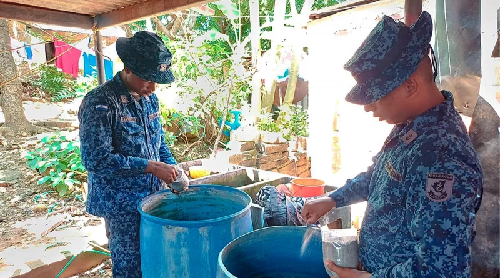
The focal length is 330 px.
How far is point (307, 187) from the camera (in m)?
3.240
